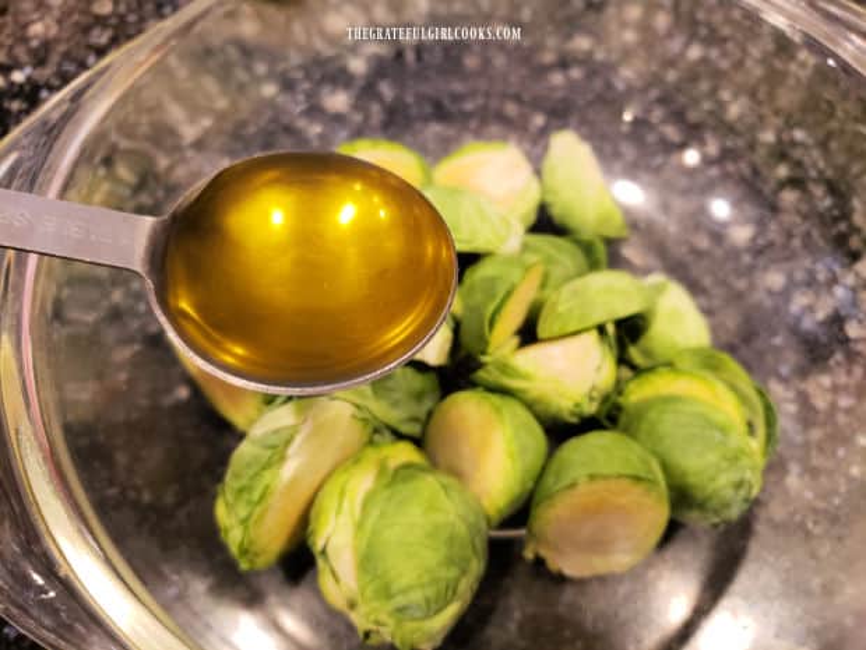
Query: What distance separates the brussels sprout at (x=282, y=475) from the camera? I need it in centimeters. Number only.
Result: 21.4
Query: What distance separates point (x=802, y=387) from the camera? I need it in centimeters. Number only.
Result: 25.3
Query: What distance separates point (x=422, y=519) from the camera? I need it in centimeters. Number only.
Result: 20.6
